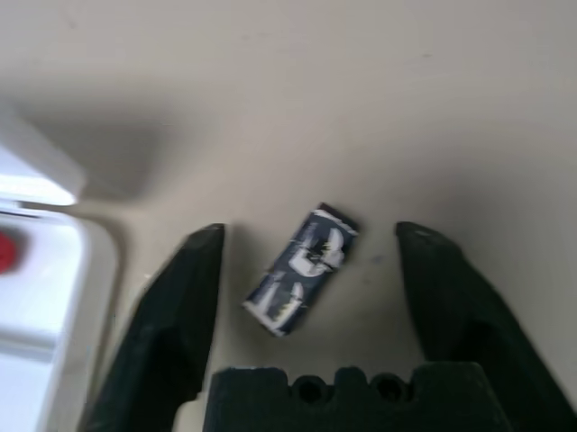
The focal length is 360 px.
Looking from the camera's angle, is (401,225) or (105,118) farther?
(105,118)

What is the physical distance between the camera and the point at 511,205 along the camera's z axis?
4.75 inches

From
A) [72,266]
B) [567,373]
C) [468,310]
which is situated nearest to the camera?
[468,310]

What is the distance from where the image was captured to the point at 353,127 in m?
0.135

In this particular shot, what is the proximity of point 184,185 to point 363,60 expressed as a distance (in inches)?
3.42

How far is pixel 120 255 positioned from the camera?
13.5 cm

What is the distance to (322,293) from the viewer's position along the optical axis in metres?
0.123

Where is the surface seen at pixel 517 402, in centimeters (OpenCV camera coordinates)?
(4.4, 3.6, 6.7)

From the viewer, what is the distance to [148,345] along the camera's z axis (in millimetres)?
70

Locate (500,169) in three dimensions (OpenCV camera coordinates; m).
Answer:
(0.077, -0.016, 0.124)

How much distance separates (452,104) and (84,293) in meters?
0.146

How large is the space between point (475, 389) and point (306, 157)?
0.312 feet

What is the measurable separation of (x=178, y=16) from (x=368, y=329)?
0.505ft

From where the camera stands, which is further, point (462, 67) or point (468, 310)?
point (462, 67)

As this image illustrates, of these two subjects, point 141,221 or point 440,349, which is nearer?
point 440,349

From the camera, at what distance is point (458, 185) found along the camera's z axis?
0.125 m

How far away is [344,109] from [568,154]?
0.079 m

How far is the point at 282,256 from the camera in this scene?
121 millimetres

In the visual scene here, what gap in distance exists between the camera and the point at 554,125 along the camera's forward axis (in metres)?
0.125

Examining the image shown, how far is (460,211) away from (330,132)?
0.179ft

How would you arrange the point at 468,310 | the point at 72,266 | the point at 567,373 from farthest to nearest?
the point at 72,266 → the point at 567,373 → the point at 468,310

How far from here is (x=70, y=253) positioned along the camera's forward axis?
134mm

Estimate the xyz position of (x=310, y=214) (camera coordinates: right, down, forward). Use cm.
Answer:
(0.9, 0.0, 12.3)
